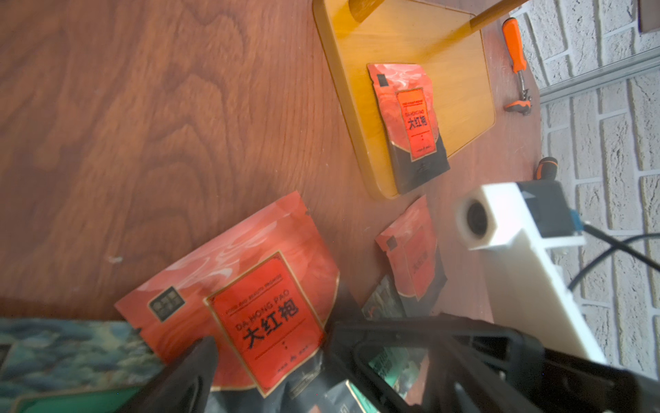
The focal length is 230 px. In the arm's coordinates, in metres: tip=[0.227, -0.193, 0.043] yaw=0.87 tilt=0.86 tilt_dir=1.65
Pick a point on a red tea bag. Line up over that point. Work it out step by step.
Red tea bag: at (402, 82)
Going straight down, the gripper lands at: (293, 324)
Offset right in the picture: about 0.091 m
Offset up in the picture: about 0.151 m
Picture right, in the arm's axes = (cos(yaw), sin(yaw)) = (cos(0.87), sin(0.87)) = (0.645, 0.764)
Picture up, in the arm's axes = (-sin(yaw), cos(yaw)) = (-0.764, 0.645)
Move = offset right * picture right + offset up * picture up = 0.091 * (0.645, 0.764) + 0.151 * (-0.764, 0.645) = (-0.057, 0.167) m
Goal = tip + move = (0.227, -0.193) + (-0.057, 0.167) = (0.170, -0.026) m
Distance to move = sqrt((-0.057)^2 + 0.167^2) = 0.176 m
Already lined up (within 0.02 m)? 0.176 >= 0.02, so no
